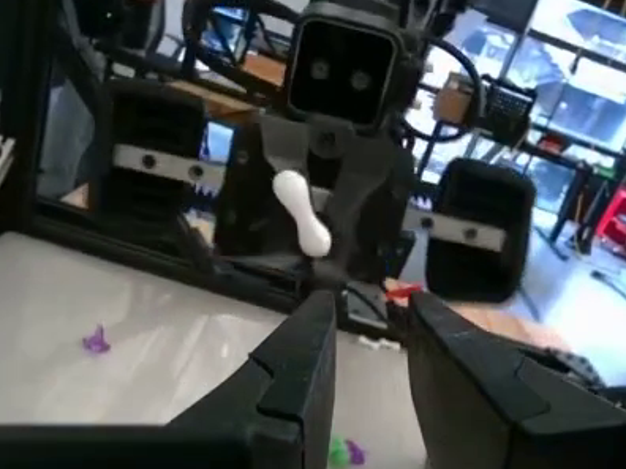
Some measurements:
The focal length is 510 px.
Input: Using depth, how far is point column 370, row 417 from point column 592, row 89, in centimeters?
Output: 421.3
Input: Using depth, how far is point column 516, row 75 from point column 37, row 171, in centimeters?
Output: 405.6
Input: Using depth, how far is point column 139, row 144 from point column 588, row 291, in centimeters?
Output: 401.8
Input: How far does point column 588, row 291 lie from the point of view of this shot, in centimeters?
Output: 363.3
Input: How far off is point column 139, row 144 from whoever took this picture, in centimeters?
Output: 22.0
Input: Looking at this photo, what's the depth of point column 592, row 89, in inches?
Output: 153.0
